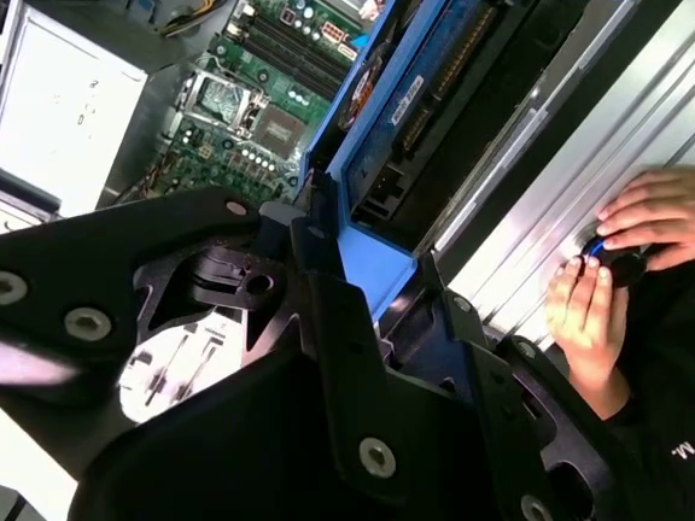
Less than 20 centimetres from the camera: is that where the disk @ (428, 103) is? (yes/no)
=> yes
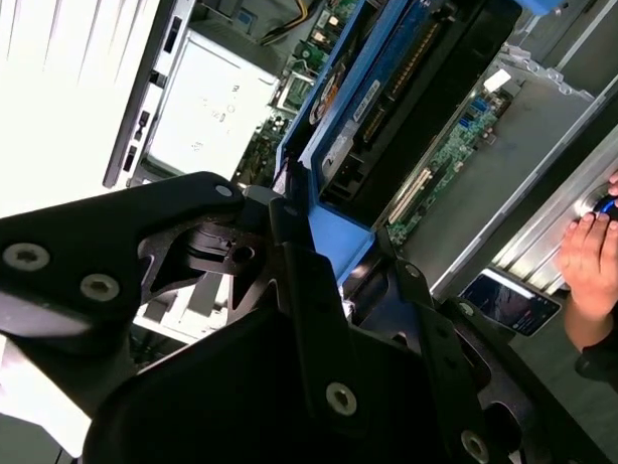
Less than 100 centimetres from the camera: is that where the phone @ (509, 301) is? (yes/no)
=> yes
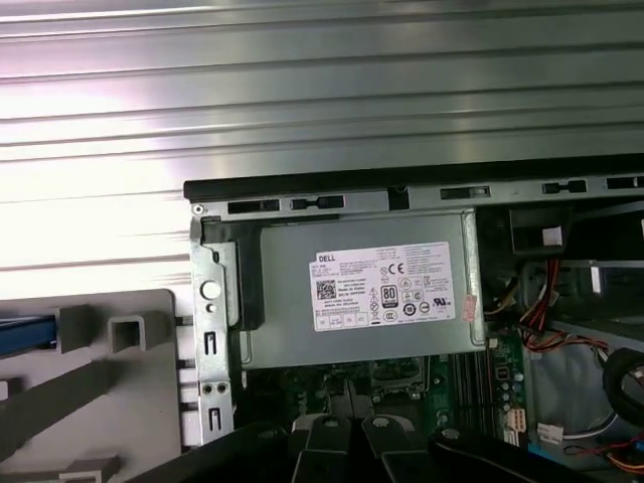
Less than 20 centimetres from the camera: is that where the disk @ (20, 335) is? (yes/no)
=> no
